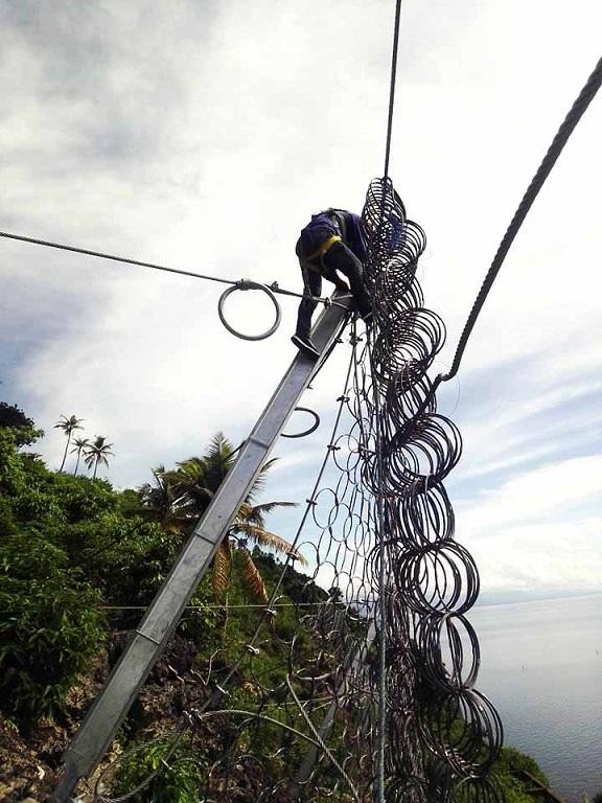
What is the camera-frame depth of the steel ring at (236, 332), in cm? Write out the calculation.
Edge pixels: (217, 310), (281, 310)
Real size parallel to the image plane ≈ 30.7 cm
Size in the image = 281 - 217 = 64 px
Focal length ≈ 510 px
Distance from the camera = focal length × real size / size in the image = 510 × 30.7 / 64 = 244.6 cm
